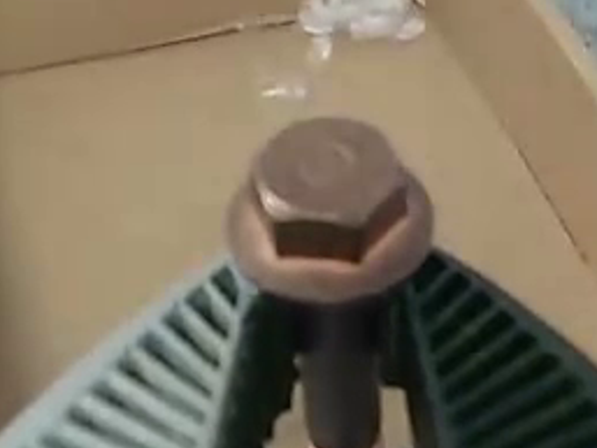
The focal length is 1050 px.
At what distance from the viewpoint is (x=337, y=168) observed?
11.3cm

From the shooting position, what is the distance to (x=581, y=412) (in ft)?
0.309

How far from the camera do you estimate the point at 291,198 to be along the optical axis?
0.112 m

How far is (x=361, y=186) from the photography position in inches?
4.38

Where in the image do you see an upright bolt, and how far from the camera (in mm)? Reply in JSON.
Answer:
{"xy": [337, 205], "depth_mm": 110}

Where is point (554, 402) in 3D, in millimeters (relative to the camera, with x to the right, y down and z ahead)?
(23, 16, 95)

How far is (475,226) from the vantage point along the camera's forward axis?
0.325 meters

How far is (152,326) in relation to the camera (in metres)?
0.110

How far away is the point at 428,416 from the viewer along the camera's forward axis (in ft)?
0.323

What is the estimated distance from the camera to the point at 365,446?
144 millimetres

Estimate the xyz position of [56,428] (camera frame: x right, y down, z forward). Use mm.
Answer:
(-21, 18, 97)
